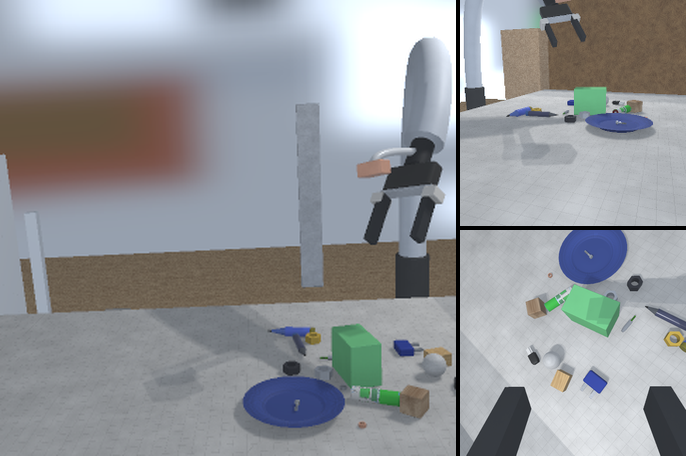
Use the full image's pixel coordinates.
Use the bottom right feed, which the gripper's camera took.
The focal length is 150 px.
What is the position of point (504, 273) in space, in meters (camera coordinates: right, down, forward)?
(-0.175, -0.180, 0.402)

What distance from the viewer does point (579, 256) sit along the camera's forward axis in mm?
349

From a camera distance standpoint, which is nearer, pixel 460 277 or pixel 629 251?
pixel 629 251

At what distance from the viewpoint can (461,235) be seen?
465 mm

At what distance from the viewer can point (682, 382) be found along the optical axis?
26.4 centimetres

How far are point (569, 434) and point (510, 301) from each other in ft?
1.080

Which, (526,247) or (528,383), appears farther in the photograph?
(526,247)

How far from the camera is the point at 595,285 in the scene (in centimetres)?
33.3

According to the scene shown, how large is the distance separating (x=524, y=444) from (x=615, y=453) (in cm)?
18.5

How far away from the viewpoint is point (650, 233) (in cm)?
31.7

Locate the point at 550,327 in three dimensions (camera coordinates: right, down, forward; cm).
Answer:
(-5.0, -3.5, 34.6)

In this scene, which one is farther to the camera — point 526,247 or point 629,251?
point 526,247

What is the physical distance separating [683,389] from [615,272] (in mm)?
263

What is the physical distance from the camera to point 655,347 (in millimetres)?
284

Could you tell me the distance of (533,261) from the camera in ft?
1.261

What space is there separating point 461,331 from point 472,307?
0.232 feet

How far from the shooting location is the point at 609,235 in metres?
0.330
